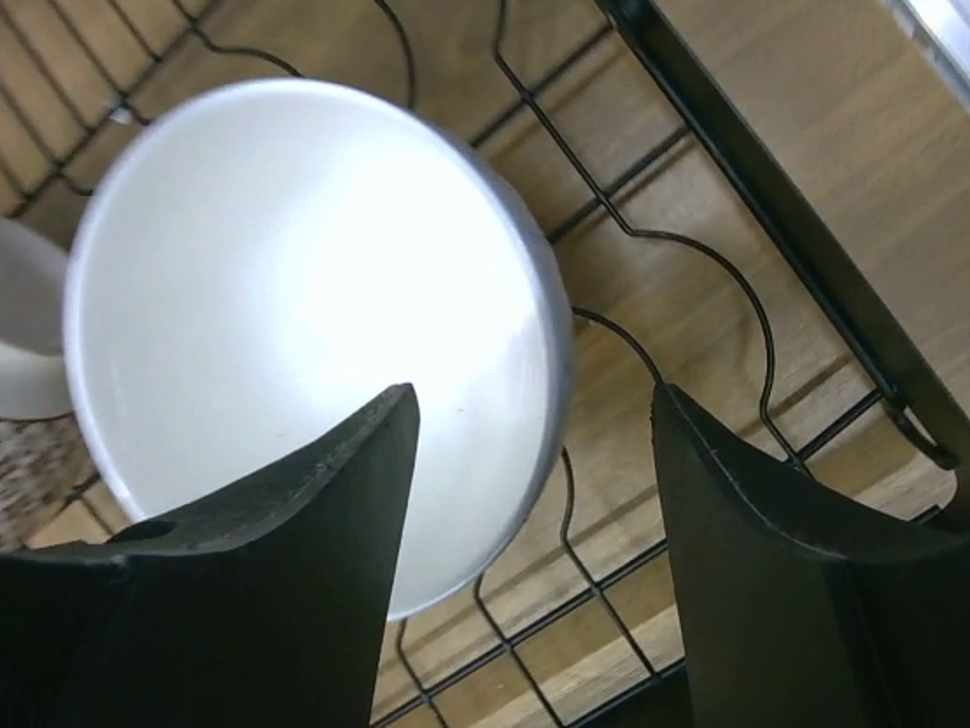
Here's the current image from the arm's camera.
Does the TCP fall short of the white bowl at pixel x=293, y=251 after 1.3 in along its heading?
Answer:
yes
Does the TCP fall short of the dish rack at pixel x=70, y=146 after 4 in along its heading?
Answer:
yes
How far left or right should I steer the arm to line up with the white bowl at pixel x=293, y=251? Use inches.
Answer:
left: 2.5
Which direction and how far sideways to align the fingertips with the dish rack at pixel x=70, y=146? Use inches.
Answer:
left: 7.0
